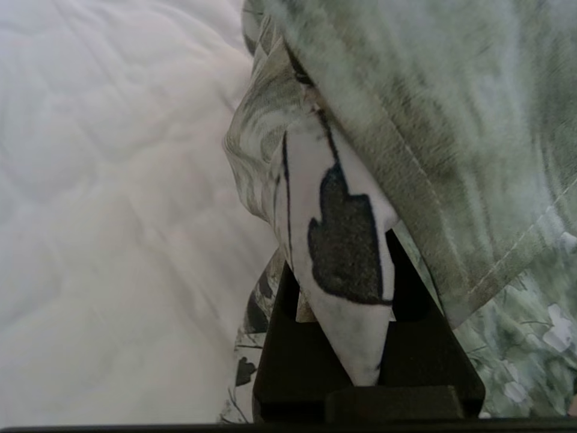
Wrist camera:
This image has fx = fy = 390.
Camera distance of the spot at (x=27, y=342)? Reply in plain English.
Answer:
The distance between the lens and the spot at (x=27, y=342) is 9.3 in.
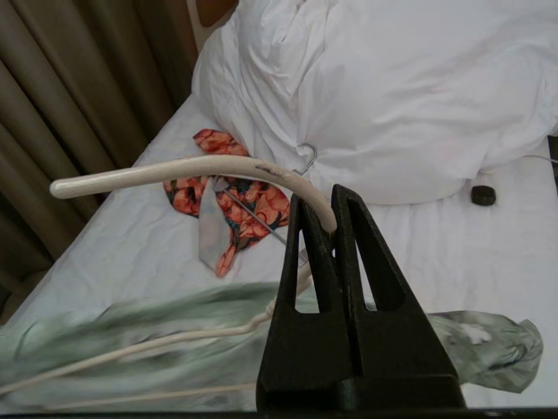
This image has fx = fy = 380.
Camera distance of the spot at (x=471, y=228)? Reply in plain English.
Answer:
The distance between the lens and the spot at (x=471, y=228) is 34.0 in.
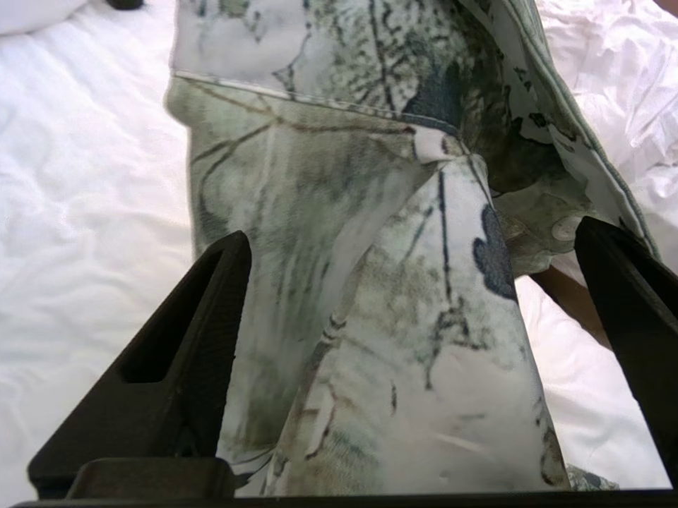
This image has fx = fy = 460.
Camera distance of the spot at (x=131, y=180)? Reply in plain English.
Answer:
The distance between the lens and the spot at (x=131, y=180) is 22.8 in.
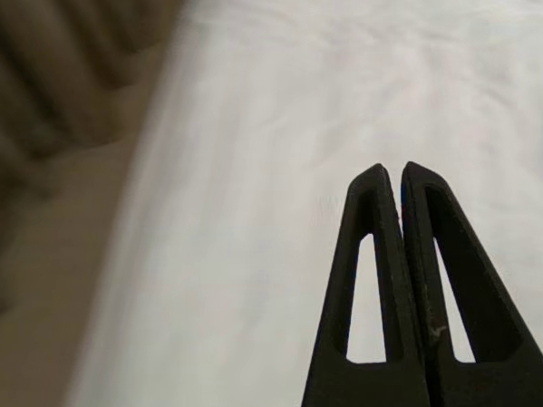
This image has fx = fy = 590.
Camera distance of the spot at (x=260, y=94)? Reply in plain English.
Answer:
The distance between the lens and the spot at (x=260, y=94) is 30.2 in.
